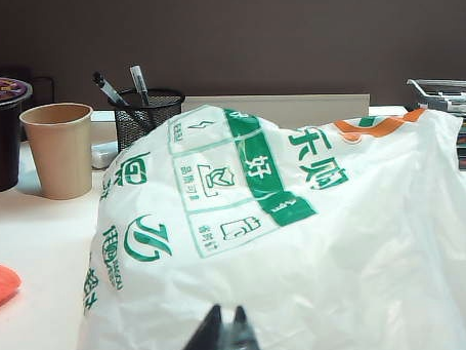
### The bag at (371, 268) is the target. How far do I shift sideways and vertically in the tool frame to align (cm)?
The in-plane displacement from the gripper axis to the bag at (371, 268) amounts to 6.4 centimeters to the right and 11.4 centimeters down.

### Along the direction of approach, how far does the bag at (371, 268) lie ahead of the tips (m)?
Approx. 0.131 meters.

